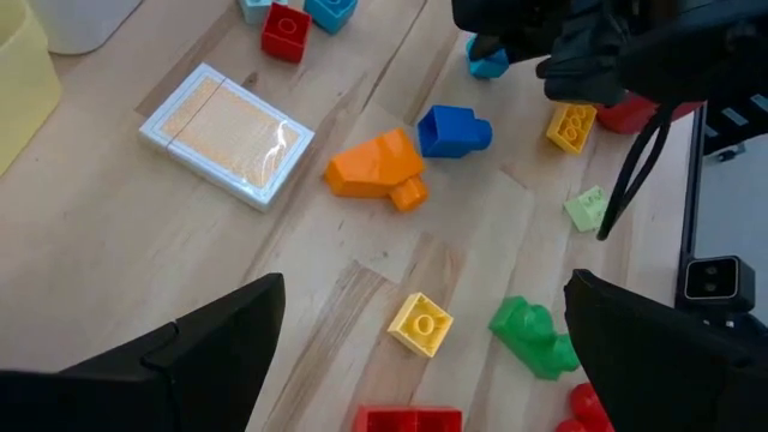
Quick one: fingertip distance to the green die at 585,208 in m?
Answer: Around 0.302 metres
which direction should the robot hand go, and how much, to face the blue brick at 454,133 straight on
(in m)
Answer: Right: 0.042 metres and up: 0.014 metres
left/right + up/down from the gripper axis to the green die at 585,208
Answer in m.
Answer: Right: 0.171 metres and down: 0.056 metres
